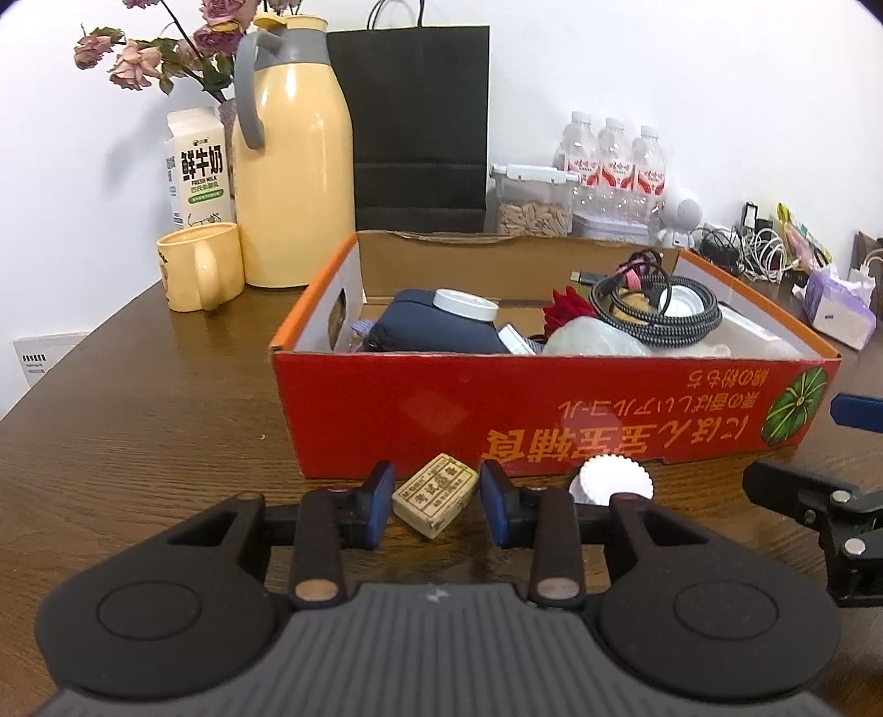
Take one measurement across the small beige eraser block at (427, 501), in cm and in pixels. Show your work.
Physical size ≈ 3.4 cm
Endpoints: (406, 523), (466, 464)
Apparent size = √((466 − 406)² + (523 − 464)²) = 84 px
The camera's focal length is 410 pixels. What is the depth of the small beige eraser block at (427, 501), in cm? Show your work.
Depth = focal length × physical size / apparent size = 410 × 3.4 / 84 = 16.6 cm
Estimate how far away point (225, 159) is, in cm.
43.9
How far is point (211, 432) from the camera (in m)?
0.22
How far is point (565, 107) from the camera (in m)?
0.55
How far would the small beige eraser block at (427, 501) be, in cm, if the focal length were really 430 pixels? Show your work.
Depth = focal length × physical size / apparent size = 430 × 3.4 / 84 = 17.4 cm
